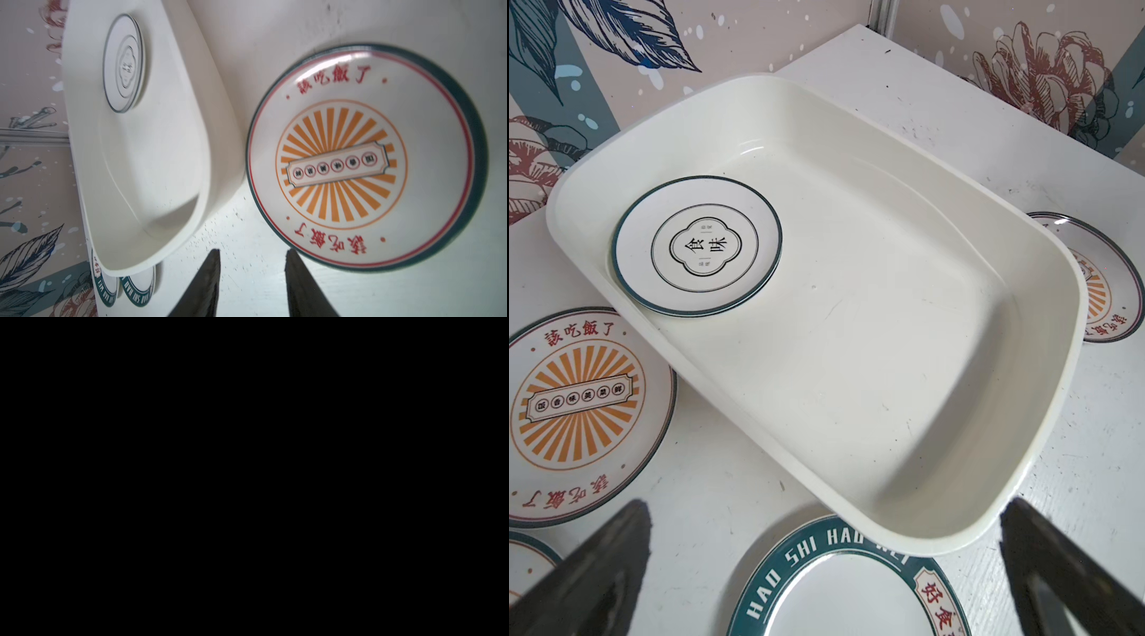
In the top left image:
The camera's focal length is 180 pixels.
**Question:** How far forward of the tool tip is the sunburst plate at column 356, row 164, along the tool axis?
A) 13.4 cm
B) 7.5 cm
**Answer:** B)

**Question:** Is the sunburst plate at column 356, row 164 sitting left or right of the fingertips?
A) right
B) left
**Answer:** A)

